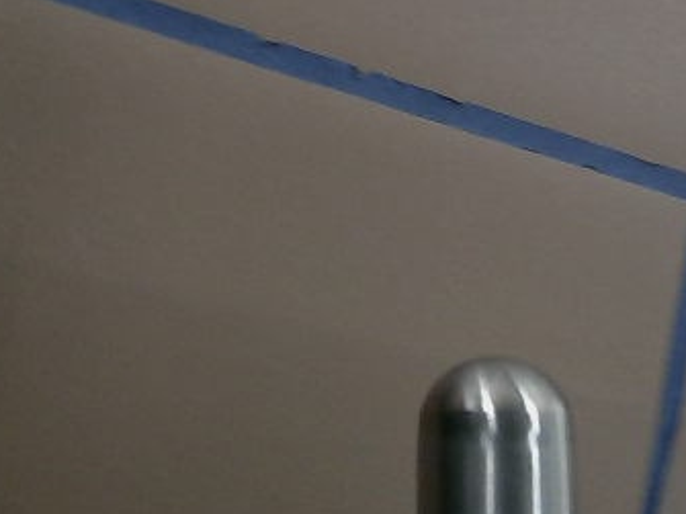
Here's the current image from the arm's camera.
lens-to-point at (205, 365) distance (cm): 29.7
range to the point at (469, 1) (cm): 31.8
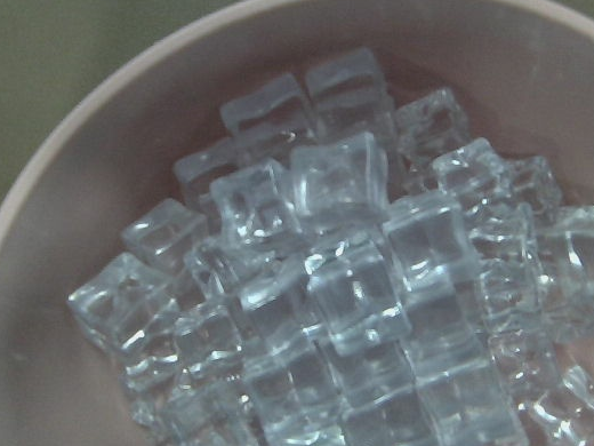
lens-to-point at (267, 357) distance (cm): 16.2
range to the point at (512, 372) (cm): 17.2
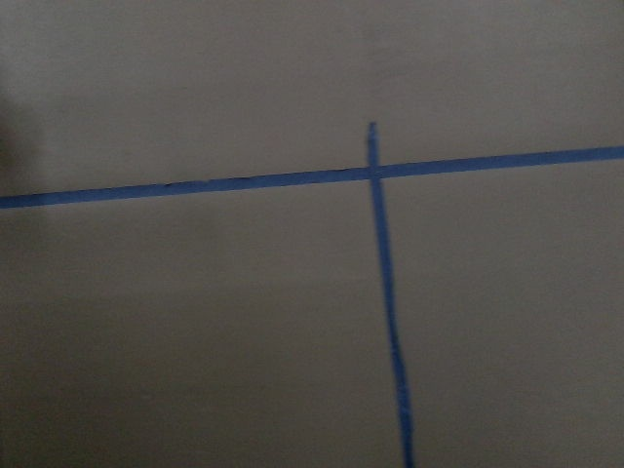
lens-to-point at (546, 100) distance (cm): 34.5
range to the point at (573, 375) (cm): 33.2
